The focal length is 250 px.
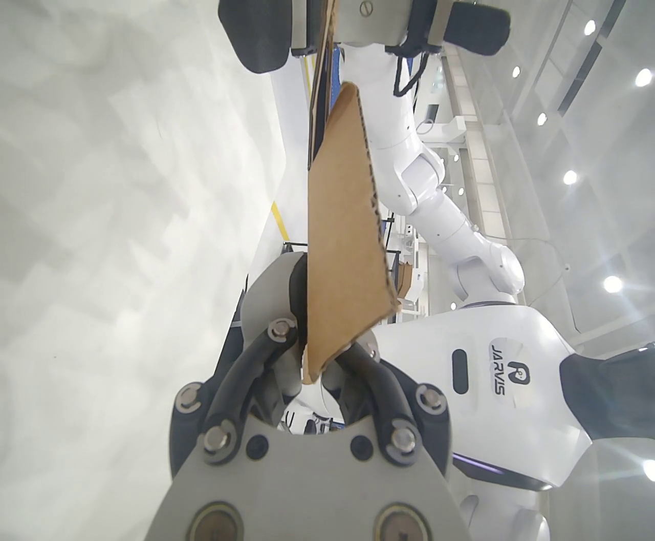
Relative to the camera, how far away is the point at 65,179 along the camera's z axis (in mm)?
168

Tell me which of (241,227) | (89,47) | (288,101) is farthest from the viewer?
(288,101)

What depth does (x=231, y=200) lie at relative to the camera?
406 millimetres

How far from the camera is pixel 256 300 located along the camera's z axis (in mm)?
113

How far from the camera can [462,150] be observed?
17.552ft

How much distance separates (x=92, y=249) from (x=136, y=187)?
0.073m

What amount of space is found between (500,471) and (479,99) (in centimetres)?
734.7

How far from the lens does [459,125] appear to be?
5.190 meters

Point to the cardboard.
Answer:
(342, 229)

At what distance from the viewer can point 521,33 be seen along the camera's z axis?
13.066 ft

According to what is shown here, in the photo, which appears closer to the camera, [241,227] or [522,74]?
[241,227]

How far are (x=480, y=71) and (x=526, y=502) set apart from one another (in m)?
7.661

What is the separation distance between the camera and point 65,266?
17.5 cm

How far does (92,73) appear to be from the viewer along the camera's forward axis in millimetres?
171

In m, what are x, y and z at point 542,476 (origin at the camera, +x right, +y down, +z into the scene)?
(0.328, 0.288, 0.311)

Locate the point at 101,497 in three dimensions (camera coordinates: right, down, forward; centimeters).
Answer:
(-20.2, 21.2, 20.6)

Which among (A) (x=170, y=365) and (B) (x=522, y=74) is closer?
(A) (x=170, y=365)

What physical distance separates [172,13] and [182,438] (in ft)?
1.239
